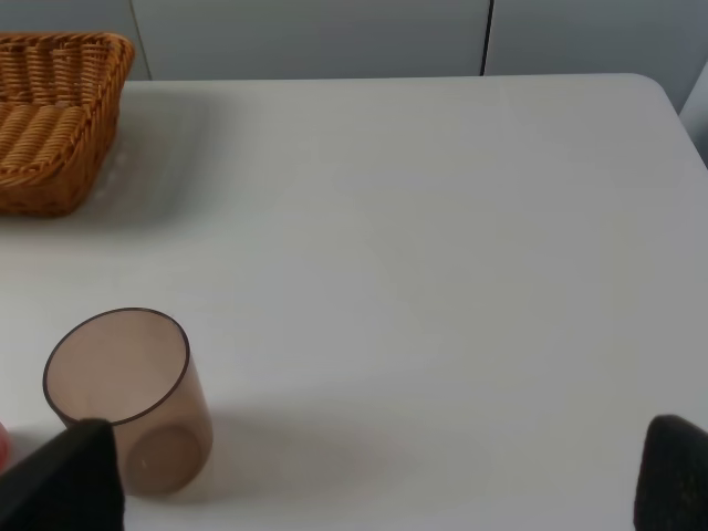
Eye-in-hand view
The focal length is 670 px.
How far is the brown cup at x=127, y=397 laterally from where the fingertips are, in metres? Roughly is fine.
left 0.13 metres

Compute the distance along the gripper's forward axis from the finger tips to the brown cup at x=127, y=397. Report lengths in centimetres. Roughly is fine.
23 centimetres

